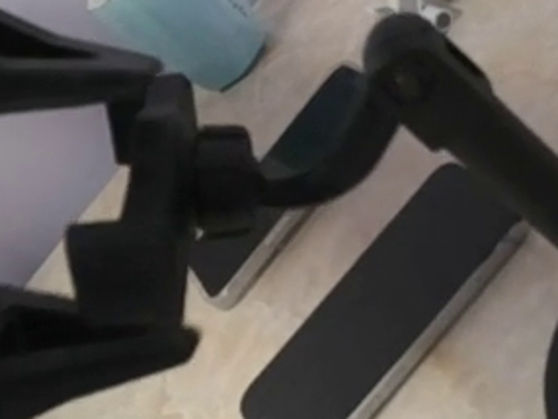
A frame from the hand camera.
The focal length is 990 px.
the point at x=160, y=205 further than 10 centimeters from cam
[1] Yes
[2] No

1

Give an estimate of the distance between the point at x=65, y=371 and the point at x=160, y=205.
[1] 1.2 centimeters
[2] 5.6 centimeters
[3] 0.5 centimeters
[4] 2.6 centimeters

2

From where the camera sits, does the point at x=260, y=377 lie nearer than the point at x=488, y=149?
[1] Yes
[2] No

2

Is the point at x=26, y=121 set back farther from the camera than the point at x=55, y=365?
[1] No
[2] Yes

2

